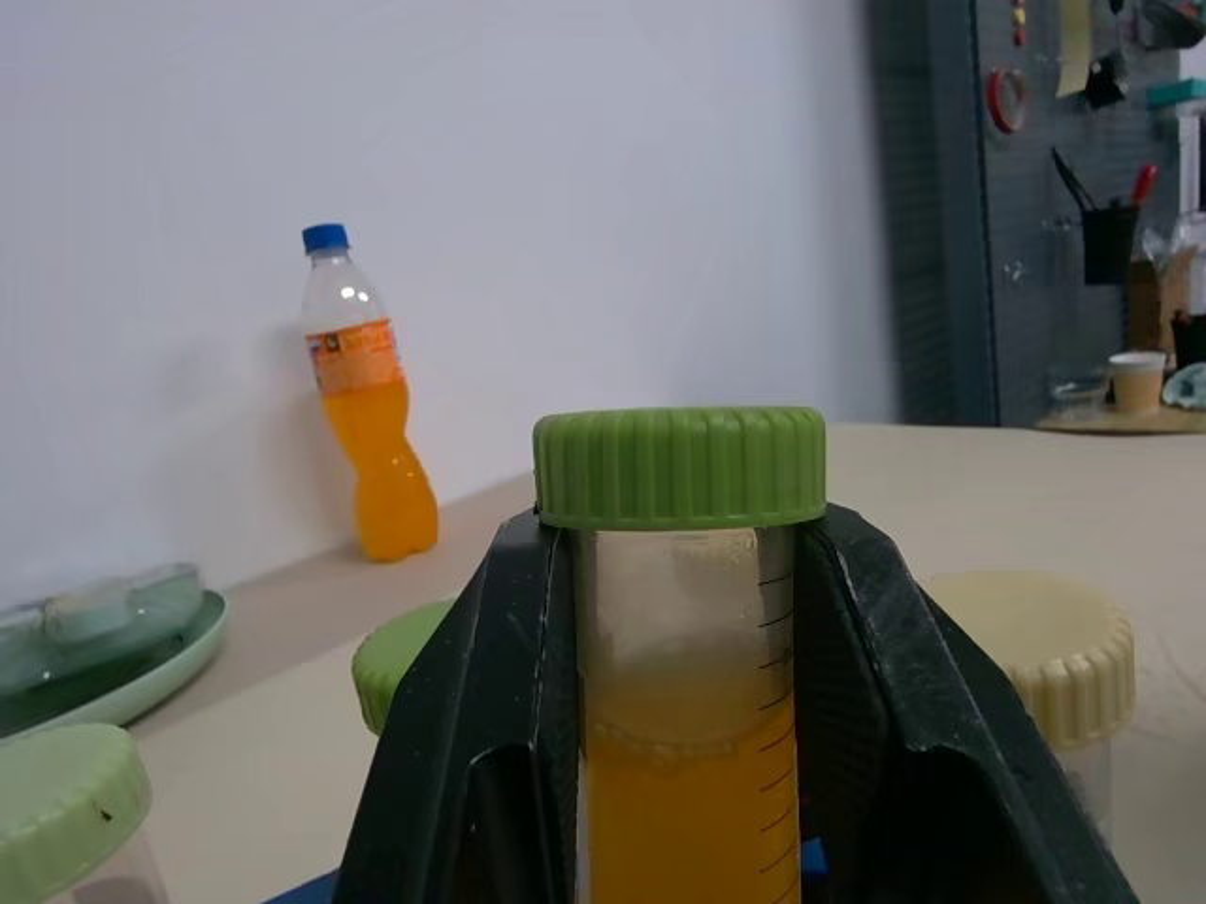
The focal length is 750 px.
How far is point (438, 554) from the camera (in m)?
0.57
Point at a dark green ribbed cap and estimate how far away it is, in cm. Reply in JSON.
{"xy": [681, 468], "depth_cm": 7.4}
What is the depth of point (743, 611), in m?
0.08
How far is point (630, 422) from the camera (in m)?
0.07
